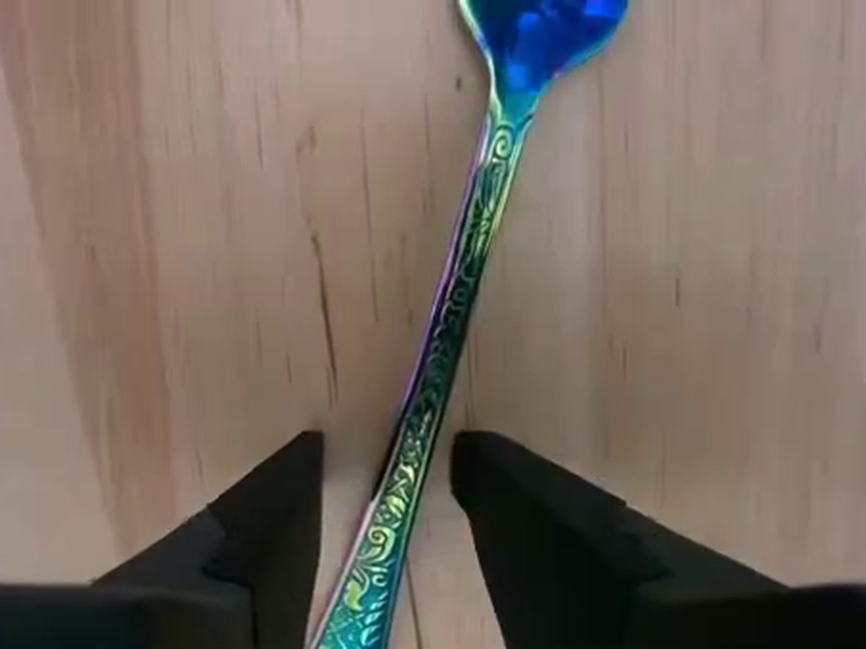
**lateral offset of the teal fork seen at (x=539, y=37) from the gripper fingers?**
right 1.6 centimetres

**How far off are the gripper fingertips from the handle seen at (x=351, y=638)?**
3.3 centimetres

